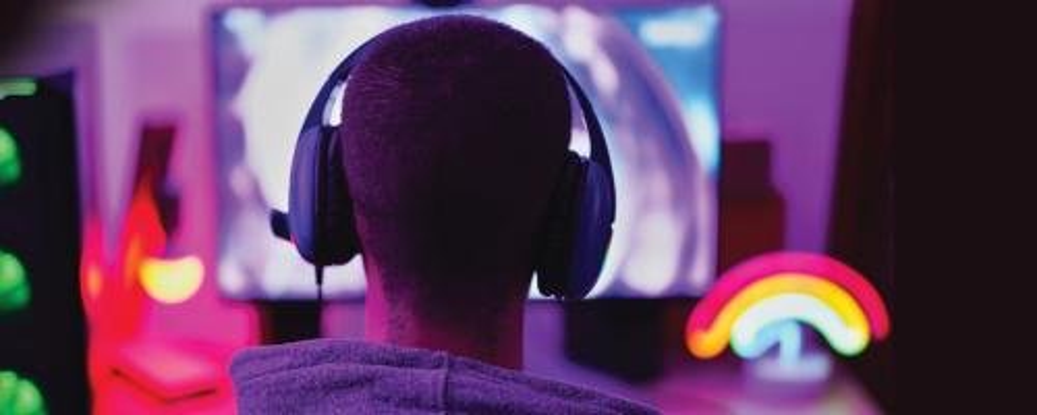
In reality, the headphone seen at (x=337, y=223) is 20 centimetres wide.
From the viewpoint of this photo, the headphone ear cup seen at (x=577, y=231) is 119 centimetres away.
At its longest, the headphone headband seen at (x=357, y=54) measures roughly 18 centimetres.
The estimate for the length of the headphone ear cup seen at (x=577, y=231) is 9 centimetres.
